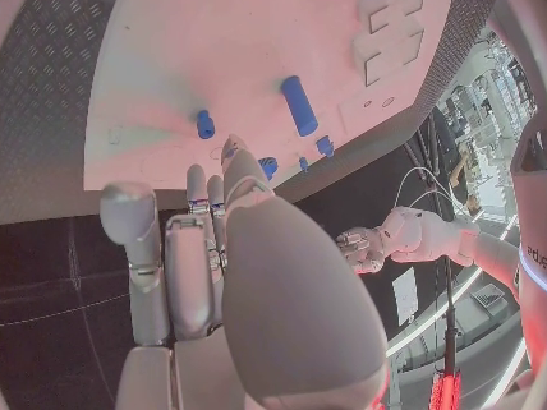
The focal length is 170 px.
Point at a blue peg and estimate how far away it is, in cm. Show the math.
Location: (299, 106)
Edge pixels: (287, 78), (310, 133)
Span in the image = √((310 - 287)² + (133 - 78)²) = 60 px
Physical span ≈ 4.1 cm
Depth = focal length × physical span / span in the image = 170 × 4.1 / 60 = 11.6 cm
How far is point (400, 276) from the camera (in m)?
0.920
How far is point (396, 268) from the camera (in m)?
0.926
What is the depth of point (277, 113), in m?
0.170
